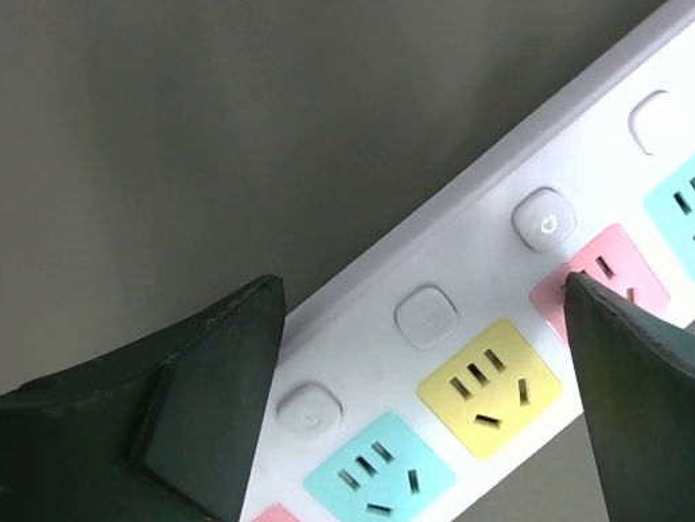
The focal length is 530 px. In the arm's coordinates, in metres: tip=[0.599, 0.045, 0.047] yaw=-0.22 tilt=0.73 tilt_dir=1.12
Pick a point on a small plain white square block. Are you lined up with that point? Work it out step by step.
Small plain white square block: pixel (426, 317)
Going straight down, the gripper lands at: (422, 288)
Offset right in the picture ≈ -0.002 m
Offset up in the picture ≈ -0.004 m
Picture right, in the arm's axes = (cos(yaw), sin(yaw)) = (cos(-0.22), sin(-0.22)) = (0.976, -0.218)
Picture up, in the arm's axes = (-sin(yaw), cos(yaw)) = (0.218, 0.976)
Move = offset right * picture right + offset up * picture up = -0.002 * (0.976, -0.218) + (-0.004) * (0.218, 0.976) = (-0.003, -0.003) m
Goal = tip + move = (0.599, 0.045) + (-0.003, -0.003) = (0.596, 0.042) m
Distance to move = sqrt((-0.003)^2 + (-0.003)^2) = 0.004 m
Lined up (within 0.02 m)? 0.004 < 0.02, so yes
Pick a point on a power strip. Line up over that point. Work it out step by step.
Power strip: pixel (688, 153)
Going straight down, the gripper lands at: (422, 288)
Offset right in the picture ≈ 0.068 m
Offset up in the picture ≈ 0.038 m
Picture right, in the arm's axes = (cos(yaw), sin(yaw)) = (cos(-0.22), sin(-0.22)) = (0.976, -0.218)
Picture up, in the arm's axes = (-sin(yaw), cos(yaw)) = (0.218, 0.976)
Move = offset right * picture right + offset up * picture up = 0.068 * (0.976, -0.218) + 0.038 * (0.218, 0.976) = (0.075, 0.022) m
Goal = tip + move = (0.599, 0.045) + (0.075, 0.022) = (0.674, 0.067) m
Distance to move = sqrt(0.075^2 + 0.022^2) = 0.078 m
Already lined up (within 0.02 m)? 0.078 >= 0.02, so no
